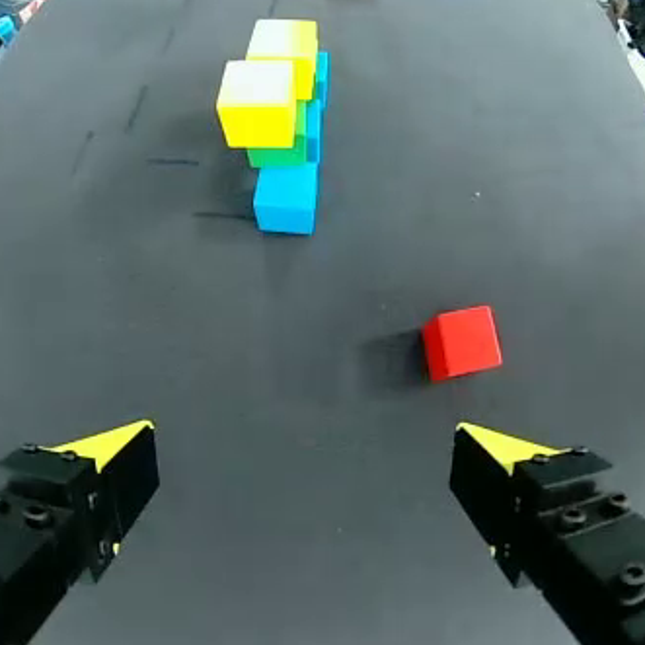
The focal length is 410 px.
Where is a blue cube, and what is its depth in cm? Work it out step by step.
Location: (287, 193)
Edges: (285, 168), (285, 232)
Size in pixels = 232 - 168 = 64 px
Real size ≈ 3.5 cm
Depth = focal length · real size / size in pixels = 410 · 3.5 / 64 = 22.4 cm
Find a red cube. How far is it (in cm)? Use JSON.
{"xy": [460, 340], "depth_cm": 18.6}
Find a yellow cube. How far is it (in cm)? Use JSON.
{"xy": [256, 104], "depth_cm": 15.7}
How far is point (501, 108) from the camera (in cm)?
26.5
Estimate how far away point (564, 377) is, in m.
0.205
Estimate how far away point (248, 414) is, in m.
0.205
